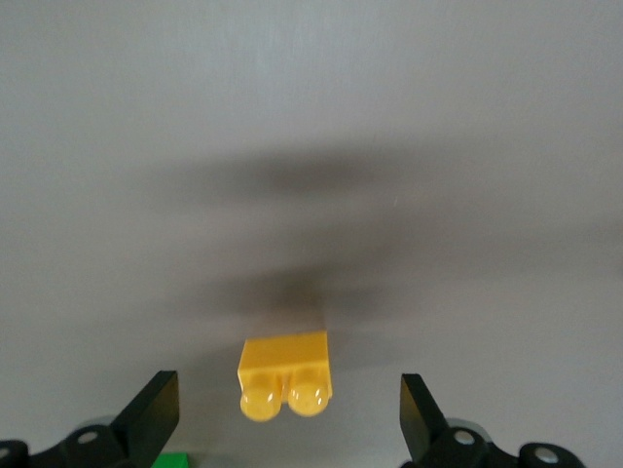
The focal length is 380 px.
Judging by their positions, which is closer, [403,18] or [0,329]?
[403,18]

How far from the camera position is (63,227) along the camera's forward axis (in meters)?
0.256

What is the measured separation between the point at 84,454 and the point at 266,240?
0.178m

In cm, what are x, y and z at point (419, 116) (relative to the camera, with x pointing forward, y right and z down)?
(23.9, 6.6, -7.7)

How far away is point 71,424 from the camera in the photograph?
315 millimetres

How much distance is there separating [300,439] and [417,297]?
6.51 inches

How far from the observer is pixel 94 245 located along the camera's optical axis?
261 mm

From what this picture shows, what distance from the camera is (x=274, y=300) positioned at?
11.05 inches

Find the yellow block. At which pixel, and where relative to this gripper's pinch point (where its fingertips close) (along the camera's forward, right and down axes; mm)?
[286, 377], offset (95, -9, 34)

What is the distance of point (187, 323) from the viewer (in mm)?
285

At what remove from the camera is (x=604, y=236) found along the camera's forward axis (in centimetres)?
27.2

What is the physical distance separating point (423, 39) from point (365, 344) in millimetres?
216

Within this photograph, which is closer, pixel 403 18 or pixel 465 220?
pixel 403 18

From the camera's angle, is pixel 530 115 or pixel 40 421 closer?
pixel 530 115

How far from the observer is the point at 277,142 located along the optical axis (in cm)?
24.1

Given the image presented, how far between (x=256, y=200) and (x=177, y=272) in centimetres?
7.9

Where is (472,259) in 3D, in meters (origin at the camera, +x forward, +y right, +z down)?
(0.275, 0.115, 0.016)

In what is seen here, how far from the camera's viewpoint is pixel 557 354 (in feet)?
1.008
